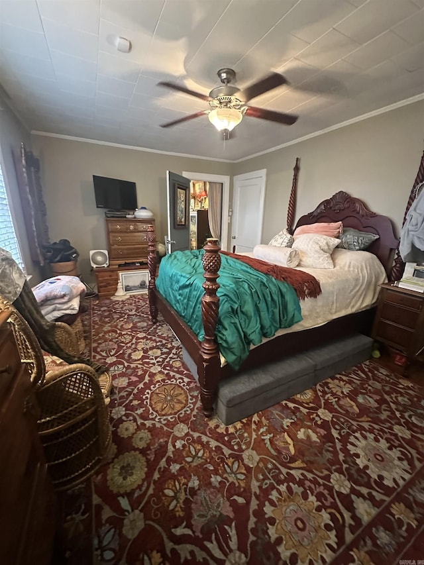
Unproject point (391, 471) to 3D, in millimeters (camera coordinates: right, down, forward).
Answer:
(1044, 1095, 1312)

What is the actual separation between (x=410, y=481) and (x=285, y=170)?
3.78 metres

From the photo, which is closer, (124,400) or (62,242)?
(124,400)

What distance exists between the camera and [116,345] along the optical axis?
2.46 metres

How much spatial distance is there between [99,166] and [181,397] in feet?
12.8

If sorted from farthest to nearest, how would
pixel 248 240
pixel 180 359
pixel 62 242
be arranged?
pixel 248 240 → pixel 62 242 → pixel 180 359

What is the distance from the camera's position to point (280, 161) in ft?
12.2

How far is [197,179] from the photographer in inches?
181

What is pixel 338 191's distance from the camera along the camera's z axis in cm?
296

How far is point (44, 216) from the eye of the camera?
3449 millimetres

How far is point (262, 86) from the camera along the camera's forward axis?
5.57 ft

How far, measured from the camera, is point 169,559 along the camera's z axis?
3.13ft

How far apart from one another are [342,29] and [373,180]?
163 cm

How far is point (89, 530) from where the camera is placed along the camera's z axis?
1.03m

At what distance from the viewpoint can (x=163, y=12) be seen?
4.29ft

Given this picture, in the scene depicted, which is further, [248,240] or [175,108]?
[248,240]

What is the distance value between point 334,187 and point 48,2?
3086mm

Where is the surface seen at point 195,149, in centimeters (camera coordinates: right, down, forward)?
(-29, -237, 403)

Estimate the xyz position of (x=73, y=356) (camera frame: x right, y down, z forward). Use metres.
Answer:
(-1.02, 0.54, 1.66)

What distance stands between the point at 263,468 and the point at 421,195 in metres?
2.51

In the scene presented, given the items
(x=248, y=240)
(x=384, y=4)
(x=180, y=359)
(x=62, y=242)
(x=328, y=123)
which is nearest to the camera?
(x=384, y=4)

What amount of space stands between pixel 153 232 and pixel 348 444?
2679mm

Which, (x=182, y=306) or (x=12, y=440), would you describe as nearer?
(x=12, y=440)
